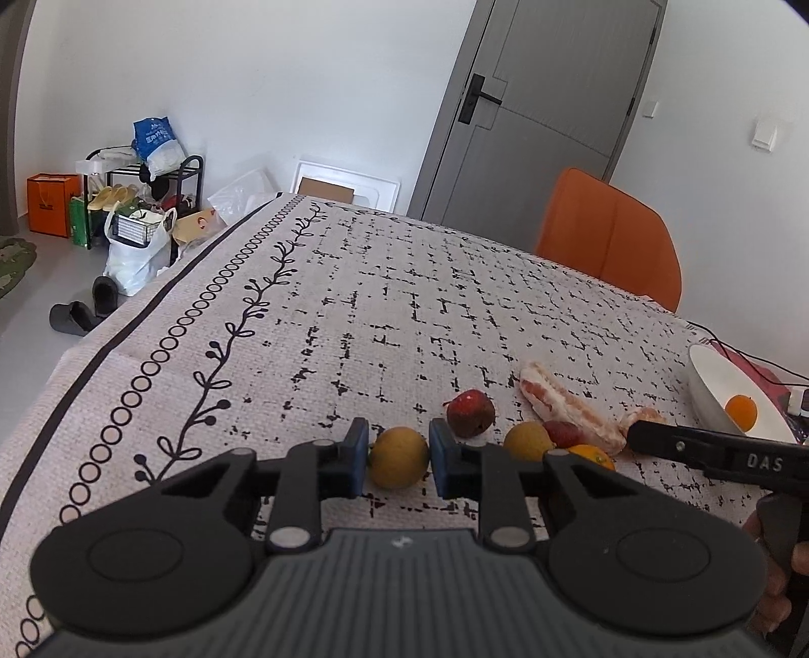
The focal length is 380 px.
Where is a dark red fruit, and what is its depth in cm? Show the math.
Location: (471, 412)
Opposite edges: (458, 394), (483, 433)
Size in the image = sqrt((483 - 458)**2 + (433 - 394)**2) = 46 px
True size ~ 2.4 cm
Depth = focal length * true size / size in the image = 380 * 2.4 / 46 = 19.8 cm
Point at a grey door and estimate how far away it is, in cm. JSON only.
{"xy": [545, 101], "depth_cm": 135.6}
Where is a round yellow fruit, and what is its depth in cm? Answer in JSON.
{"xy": [399, 462], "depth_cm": 13.5}
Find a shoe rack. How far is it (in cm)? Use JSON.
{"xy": [141, 192], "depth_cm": 136.5}
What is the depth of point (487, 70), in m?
1.287
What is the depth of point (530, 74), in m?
1.287
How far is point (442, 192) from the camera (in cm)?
161.2
